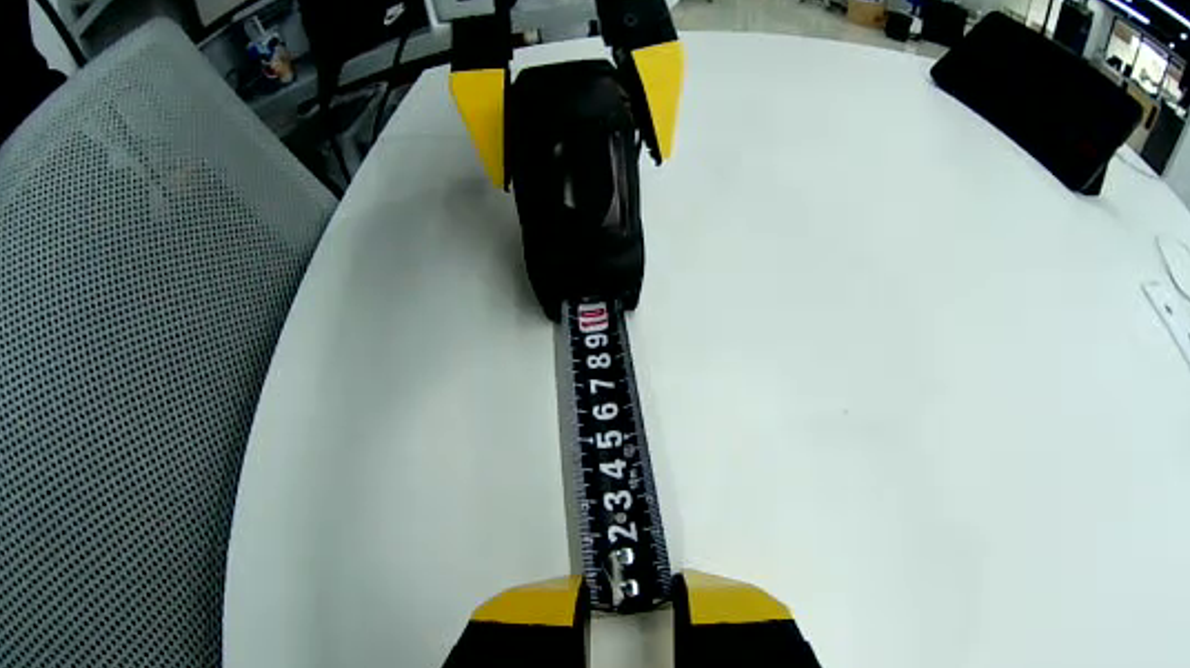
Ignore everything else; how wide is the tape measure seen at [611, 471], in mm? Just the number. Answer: 23
